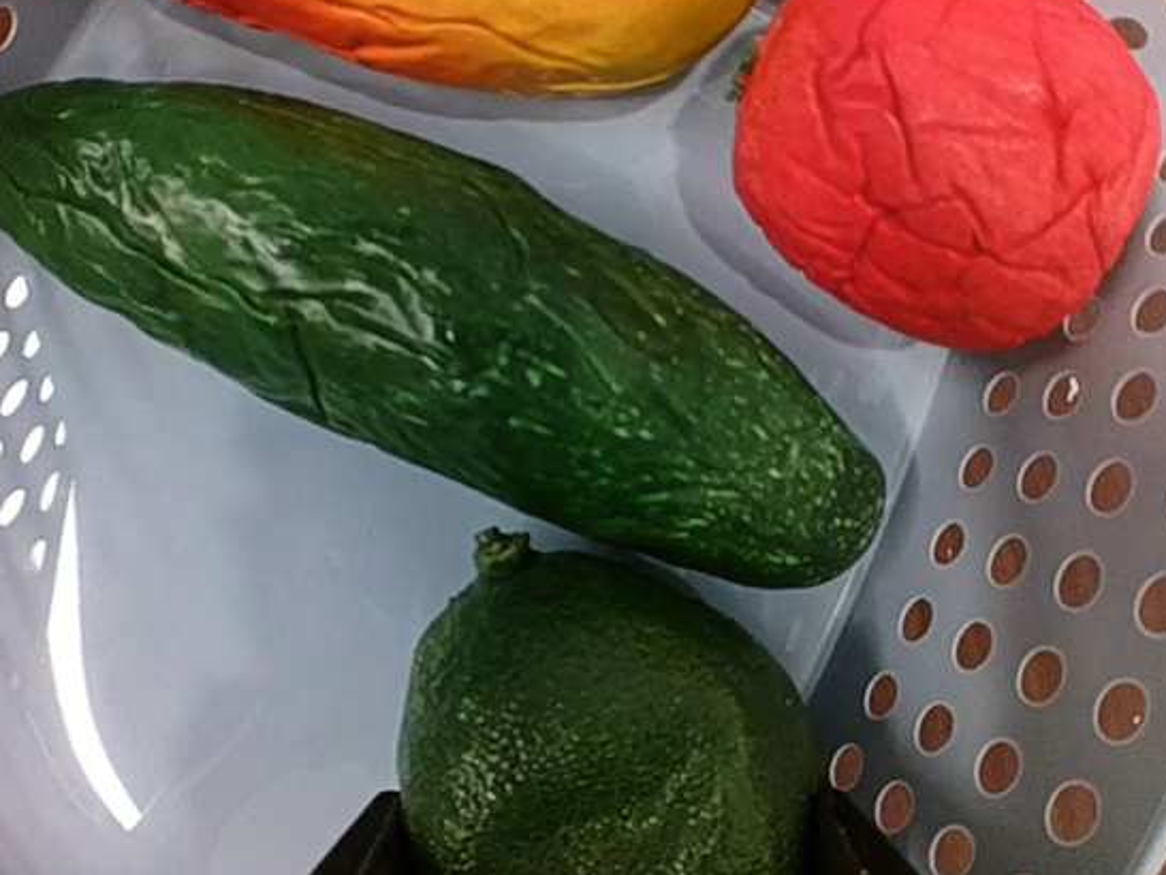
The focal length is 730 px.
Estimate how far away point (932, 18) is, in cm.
7.5
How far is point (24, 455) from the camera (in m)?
0.105
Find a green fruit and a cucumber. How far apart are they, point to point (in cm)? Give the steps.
Green fruit: at (609, 754), depth: about 7.6 cm
Cucumber: at (368, 274), depth: about 8.0 cm
Difference in the image plane: about 6.1 cm
Depth difference = 8.0 - 7.6 = 0.4 cm
Straight-line distance = sqrt(difference in the image plane^2 + depth difference^2) = sqrt(6.1^2 + 0.4^2) = 6.1 cm
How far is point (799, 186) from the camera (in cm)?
9.1
